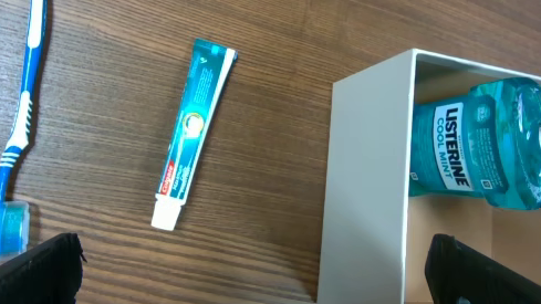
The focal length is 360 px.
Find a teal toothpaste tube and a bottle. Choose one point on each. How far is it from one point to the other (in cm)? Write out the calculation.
Teal toothpaste tube: pixel (212, 56), depth ≈ 27.7 cm
Bottle: pixel (497, 145), depth ≈ 19.8 cm
Offset in the image plane ≈ 17.9 cm
Depth offset = 27.7 − 19.8 = 7.9 cm
Total distance = √(offset in the image plane² + depth offset²) = √(17.9² + 7.9²) = 19.6 cm
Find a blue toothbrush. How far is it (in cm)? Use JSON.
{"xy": [6, 233], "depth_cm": 22.1}
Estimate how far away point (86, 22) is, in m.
0.261
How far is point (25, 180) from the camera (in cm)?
23.9
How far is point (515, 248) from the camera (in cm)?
32.1
